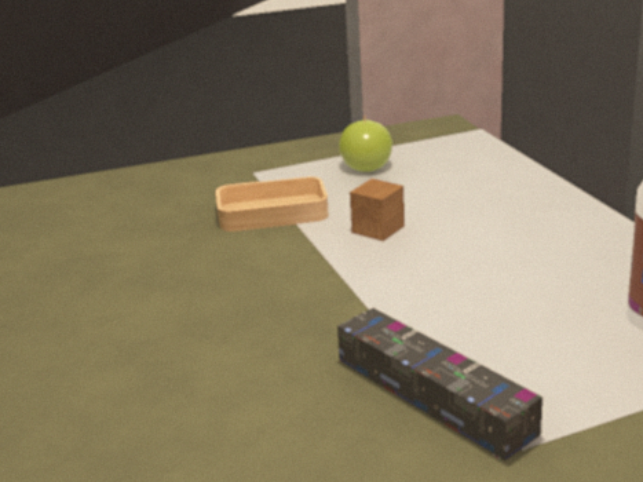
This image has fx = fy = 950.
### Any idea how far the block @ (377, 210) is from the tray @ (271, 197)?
18.8 cm

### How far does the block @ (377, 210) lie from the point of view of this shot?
108.6 cm

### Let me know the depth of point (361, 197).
109.4 cm

